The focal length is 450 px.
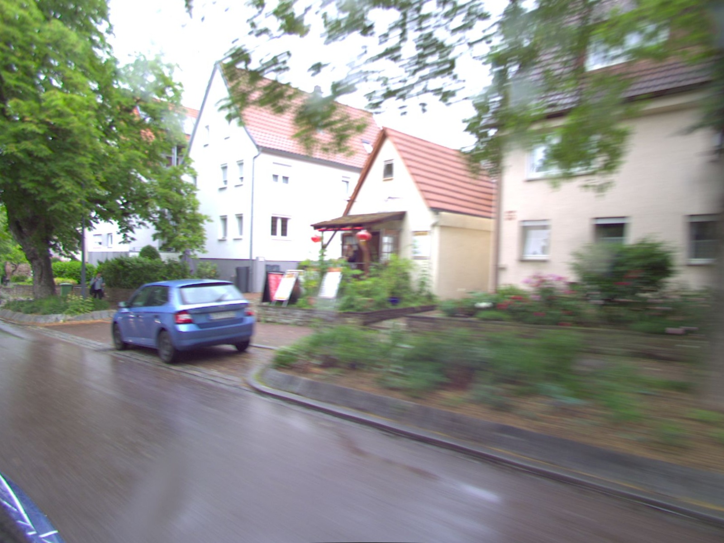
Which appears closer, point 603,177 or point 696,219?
point 696,219

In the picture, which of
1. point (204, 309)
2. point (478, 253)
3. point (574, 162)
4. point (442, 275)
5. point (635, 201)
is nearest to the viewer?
point (204, 309)

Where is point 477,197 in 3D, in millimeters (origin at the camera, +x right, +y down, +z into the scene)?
(4282, -2672, 16591)

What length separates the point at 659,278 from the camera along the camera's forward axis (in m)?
7.64

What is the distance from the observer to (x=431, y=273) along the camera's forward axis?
14.1m

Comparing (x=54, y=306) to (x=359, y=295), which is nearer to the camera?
(x=359, y=295)

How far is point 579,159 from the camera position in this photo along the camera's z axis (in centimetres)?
822

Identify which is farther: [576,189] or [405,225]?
[405,225]

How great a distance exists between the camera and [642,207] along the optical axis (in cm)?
1046

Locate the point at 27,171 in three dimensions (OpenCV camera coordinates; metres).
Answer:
(-9.71, -2.83, 13.26)

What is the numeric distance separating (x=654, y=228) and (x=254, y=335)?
9.22 metres

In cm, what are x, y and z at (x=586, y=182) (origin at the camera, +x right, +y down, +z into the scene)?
(569, -220, 1134)

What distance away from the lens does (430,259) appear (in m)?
14.1

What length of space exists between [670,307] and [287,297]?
9.27 metres

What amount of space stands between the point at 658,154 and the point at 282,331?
9977mm

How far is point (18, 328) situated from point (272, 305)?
27.8 feet

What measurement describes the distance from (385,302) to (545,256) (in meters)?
4.60

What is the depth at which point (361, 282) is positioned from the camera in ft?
47.0

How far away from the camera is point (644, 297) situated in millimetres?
7772

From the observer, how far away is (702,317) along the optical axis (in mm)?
6935

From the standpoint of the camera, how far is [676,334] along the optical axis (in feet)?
22.0

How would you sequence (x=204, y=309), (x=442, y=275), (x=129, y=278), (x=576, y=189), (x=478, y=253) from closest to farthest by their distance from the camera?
(x=204, y=309), (x=576, y=189), (x=442, y=275), (x=478, y=253), (x=129, y=278)

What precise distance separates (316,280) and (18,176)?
9099 mm
